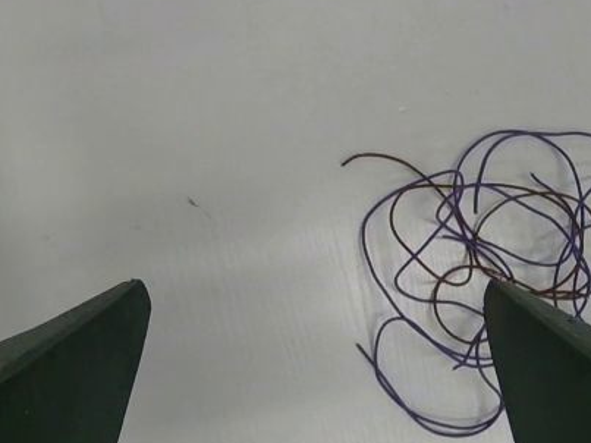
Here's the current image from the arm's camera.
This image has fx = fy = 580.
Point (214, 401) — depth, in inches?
12.8 inches
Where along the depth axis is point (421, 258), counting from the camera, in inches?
13.3 inches
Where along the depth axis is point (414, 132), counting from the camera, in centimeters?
34.4 centimeters
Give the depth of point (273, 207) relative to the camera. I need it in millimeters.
337 millimeters
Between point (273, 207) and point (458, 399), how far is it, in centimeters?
15.6 centimeters
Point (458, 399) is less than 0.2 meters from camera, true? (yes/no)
no
